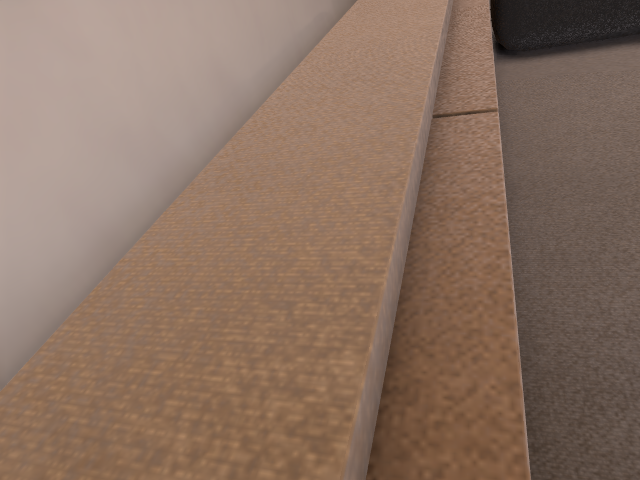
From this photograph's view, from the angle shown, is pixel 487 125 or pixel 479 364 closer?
pixel 479 364

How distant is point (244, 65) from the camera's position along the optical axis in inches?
27.71

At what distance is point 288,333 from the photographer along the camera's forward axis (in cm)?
20.9

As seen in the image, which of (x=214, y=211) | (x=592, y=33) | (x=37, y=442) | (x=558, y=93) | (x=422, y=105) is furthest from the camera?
(x=592, y=33)

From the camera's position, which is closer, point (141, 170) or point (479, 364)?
point (479, 364)

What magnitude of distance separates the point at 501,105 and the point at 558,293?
0.600 metres

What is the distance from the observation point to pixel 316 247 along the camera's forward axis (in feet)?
0.846

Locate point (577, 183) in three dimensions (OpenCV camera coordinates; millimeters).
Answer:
(408, -90, 718)

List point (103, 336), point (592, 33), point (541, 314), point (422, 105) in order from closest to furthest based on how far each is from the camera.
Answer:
1. point (103, 336)
2. point (422, 105)
3. point (541, 314)
4. point (592, 33)

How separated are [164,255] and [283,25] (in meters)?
0.693

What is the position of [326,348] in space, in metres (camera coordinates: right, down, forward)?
(0.003, 0.047, 0.196)

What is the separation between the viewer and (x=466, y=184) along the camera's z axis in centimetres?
33.0

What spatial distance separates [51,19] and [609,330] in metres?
0.626

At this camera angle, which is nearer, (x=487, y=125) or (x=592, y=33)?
(x=487, y=125)

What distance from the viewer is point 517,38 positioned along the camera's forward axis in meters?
1.189

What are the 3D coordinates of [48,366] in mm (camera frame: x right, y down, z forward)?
(-137, 64, 228)

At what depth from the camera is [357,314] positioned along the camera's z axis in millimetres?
209

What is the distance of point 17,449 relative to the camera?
7.51 inches

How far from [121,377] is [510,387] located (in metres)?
0.175

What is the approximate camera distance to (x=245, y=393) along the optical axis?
7.36 inches

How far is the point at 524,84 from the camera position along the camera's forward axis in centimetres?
107.6

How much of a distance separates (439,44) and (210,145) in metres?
0.316

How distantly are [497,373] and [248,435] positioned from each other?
0.111 m
